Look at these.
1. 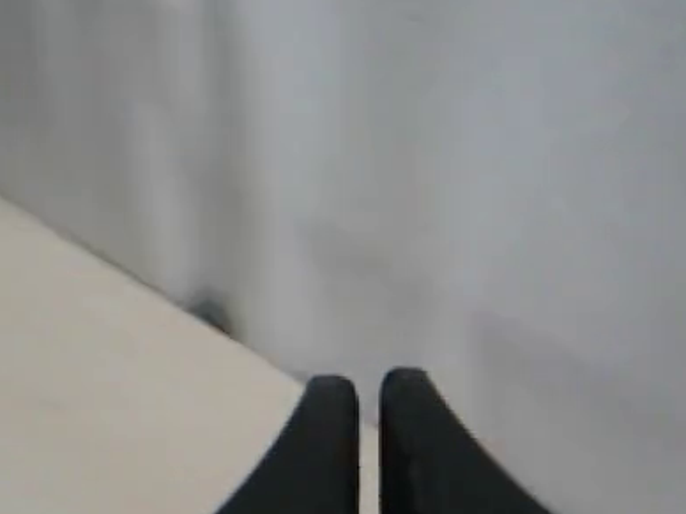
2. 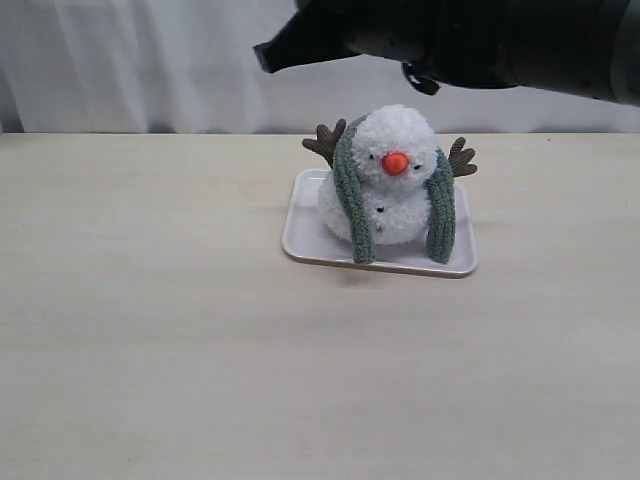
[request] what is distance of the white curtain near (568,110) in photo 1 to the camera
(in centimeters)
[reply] ~38.1cm
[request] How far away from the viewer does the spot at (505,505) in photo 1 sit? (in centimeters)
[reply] ~8.1cm
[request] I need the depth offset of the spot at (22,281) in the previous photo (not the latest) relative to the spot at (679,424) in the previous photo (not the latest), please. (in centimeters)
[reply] ~16.8cm
